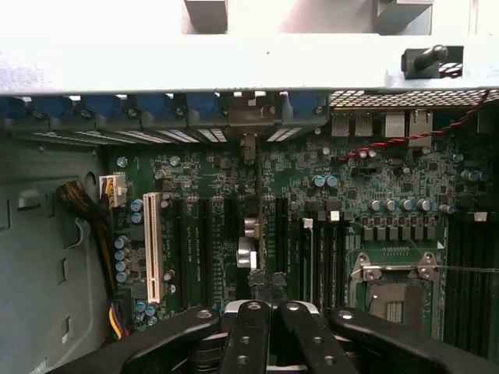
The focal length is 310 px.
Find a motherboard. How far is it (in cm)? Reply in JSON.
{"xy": [352, 226], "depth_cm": 25.1}
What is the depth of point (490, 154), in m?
0.250
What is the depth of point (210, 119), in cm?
13.5
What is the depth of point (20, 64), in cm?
9.1
